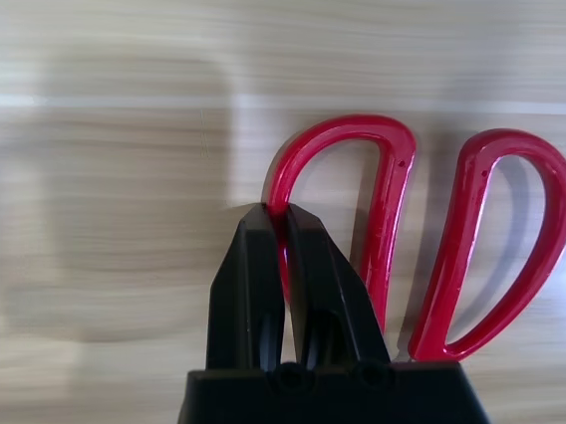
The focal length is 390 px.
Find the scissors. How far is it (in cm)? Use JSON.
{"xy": [484, 149], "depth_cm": 13.8}
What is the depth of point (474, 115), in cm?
14.3
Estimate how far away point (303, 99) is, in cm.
13.4
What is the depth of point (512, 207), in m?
0.161
